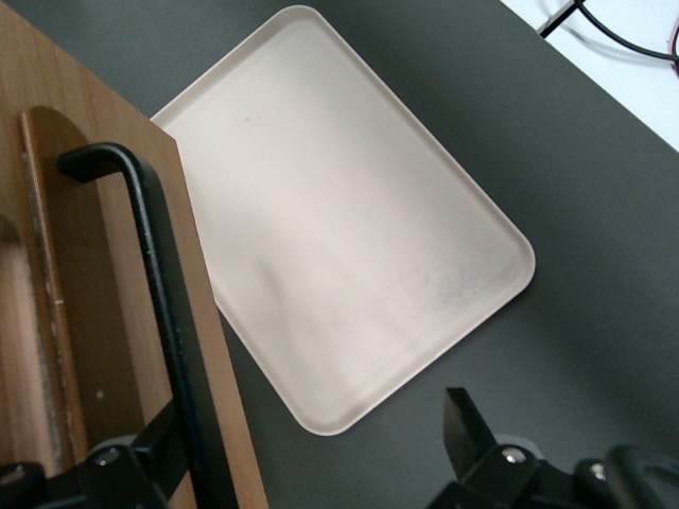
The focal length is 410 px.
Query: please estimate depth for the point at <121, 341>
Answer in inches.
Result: about 6.1 in
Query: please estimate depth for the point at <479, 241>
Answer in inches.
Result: about 15.4 in
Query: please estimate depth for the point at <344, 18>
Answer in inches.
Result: about 17.2 in
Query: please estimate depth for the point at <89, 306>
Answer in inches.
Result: about 5.7 in
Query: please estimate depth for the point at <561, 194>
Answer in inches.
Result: about 15.2 in
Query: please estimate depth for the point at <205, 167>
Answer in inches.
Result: about 17.2 in
